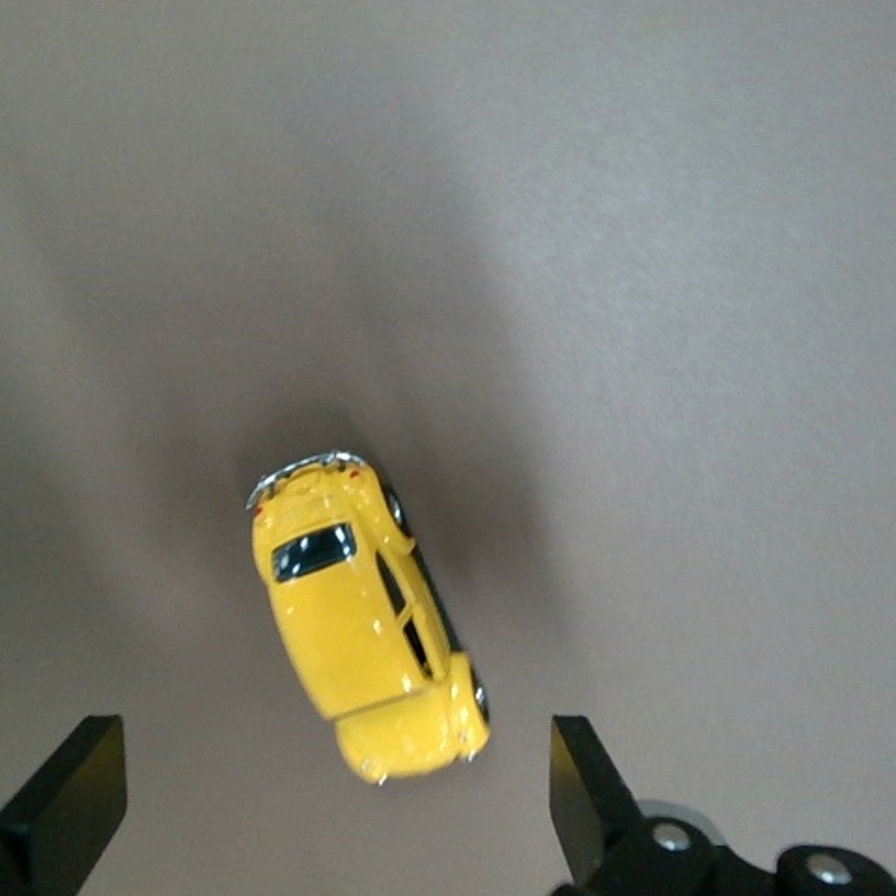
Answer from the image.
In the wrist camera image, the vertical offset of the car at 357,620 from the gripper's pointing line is 0.5 inches up.
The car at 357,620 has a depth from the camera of 8.1 inches.
